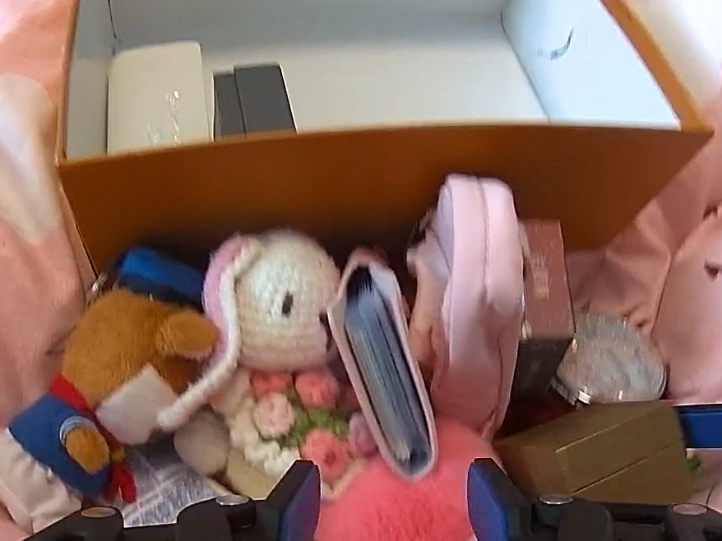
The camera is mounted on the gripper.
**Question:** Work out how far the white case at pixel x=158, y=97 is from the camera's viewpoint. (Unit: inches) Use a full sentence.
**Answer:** Looking through the camera, the white case at pixel x=158, y=97 is about 12 inches away.

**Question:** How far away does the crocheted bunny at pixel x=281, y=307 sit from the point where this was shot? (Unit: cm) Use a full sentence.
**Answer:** The camera is separated from the crocheted bunny at pixel x=281, y=307 by 23 centimeters.

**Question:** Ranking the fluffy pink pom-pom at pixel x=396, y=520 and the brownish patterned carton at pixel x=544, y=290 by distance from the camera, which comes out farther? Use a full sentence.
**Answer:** Between the brownish patterned carton at pixel x=544, y=290 and the fluffy pink pom-pom at pixel x=396, y=520, the one that lies farther from the camera is the brownish patterned carton.

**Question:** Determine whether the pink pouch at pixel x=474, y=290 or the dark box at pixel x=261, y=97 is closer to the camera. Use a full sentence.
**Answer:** The nearer to the camera, of the pink pouch at pixel x=474, y=290 and the dark box at pixel x=261, y=97, is the pink pouch.

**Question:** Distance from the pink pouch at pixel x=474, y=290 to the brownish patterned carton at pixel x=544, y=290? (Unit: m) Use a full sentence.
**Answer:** The brownish patterned carton at pixel x=544, y=290 and the pink pouch at pixel x=474, y=290 sit about 0.06 meters from each other.

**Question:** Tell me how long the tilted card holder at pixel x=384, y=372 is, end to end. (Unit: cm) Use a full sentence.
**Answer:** Measured along its longest side, the tilted card holder at pixel x=384, y=372 is about 9 centimeters.

